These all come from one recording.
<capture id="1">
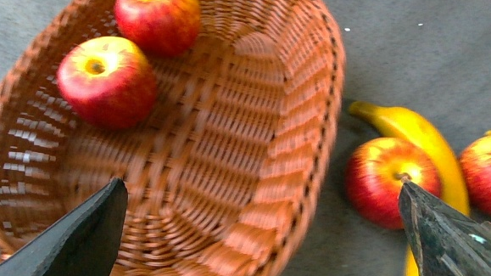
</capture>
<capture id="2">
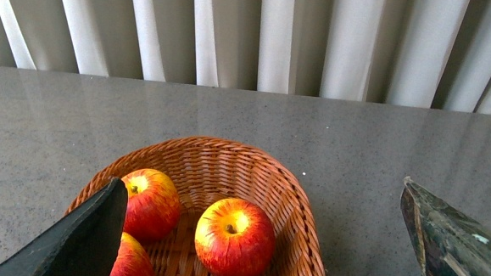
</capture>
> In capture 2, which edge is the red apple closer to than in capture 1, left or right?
Right.
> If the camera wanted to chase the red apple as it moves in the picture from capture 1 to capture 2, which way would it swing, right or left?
Right.
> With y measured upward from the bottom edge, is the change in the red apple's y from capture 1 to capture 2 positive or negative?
Negative.
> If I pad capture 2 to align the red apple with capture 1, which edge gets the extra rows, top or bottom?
Bottom.
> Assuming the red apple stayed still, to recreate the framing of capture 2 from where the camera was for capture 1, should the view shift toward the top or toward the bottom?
Toward the top.
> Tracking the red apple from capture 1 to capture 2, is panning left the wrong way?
Yes.
